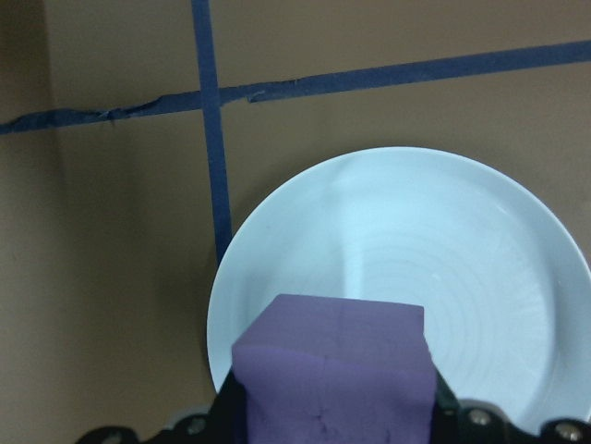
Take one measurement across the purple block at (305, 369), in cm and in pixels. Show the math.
True size ≈ 6.2 cm
Endpoints: (233, 369), (435, 369)
Size in pixels = 435 − 233 = 202 px
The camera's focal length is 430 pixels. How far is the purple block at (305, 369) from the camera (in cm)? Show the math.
Depth = focal length × true size ÷ size in pixels = 430 × 6.2 ÷ 202 = 13.2 cm
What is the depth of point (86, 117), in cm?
24.9
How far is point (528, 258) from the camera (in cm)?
21.0
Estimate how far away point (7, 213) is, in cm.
26.1
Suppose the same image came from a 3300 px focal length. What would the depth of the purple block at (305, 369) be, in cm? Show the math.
Depth = focal length × true size ÷ size in pixels = 3300 × 6.2 ÷ 202 = 101.3 cm
